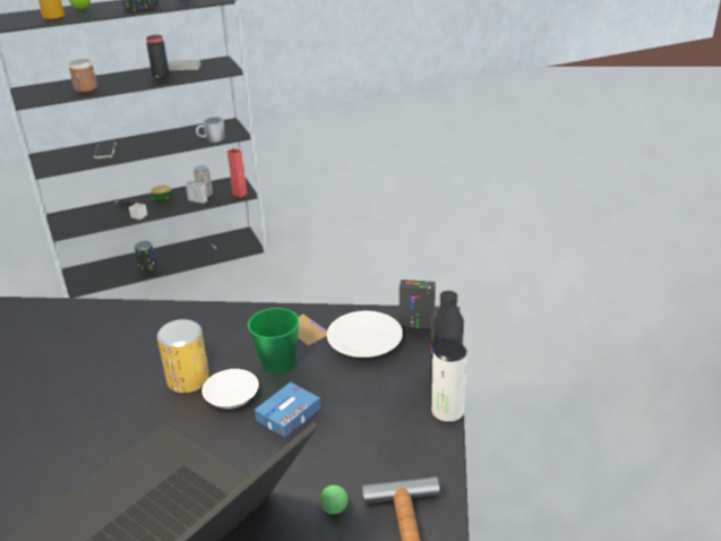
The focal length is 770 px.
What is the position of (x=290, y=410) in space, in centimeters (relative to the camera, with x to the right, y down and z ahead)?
(-11.5, 22.9, 127.0)

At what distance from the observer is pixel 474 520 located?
2.157 m

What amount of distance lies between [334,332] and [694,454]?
144.2 centimetres

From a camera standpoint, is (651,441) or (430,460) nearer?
(430,460)

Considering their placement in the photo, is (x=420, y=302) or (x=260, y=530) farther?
(x=420, y=302)

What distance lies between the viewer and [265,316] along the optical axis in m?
1.399

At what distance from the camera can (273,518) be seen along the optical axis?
43.94 inches

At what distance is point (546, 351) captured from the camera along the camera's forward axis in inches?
109.23

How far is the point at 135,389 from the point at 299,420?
0.312 m

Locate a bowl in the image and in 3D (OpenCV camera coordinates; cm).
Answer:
[230, 388], at (-22.7, 20.6, 135.3)

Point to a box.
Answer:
(288, 409)

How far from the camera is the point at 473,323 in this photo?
2932 mm

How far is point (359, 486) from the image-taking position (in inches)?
45.75

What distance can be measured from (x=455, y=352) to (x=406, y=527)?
0.282m

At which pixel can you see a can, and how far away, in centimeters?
(448,380), 121.9 centimeters

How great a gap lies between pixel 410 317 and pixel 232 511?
61.2cm

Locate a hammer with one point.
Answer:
(404,506)

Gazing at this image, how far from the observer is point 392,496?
1.122 metres

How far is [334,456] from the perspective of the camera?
1214 mm

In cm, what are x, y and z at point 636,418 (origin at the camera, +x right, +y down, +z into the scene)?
(88.7, 47.4, 247.3)

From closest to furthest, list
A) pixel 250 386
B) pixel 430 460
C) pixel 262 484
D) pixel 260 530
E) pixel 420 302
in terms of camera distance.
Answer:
1. pixel 262 484
2. pixel 260 530
3. pixel 430 460
4. pixel 250 386
5. pixel 420 302
